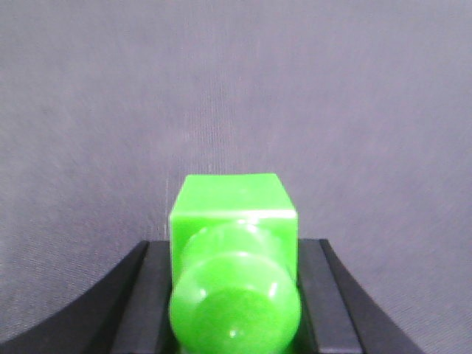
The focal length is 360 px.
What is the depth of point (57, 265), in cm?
26.2
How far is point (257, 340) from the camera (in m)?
0.08
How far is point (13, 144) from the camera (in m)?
0.32
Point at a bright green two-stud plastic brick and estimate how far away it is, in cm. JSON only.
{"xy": [234, 300], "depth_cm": 8.0}
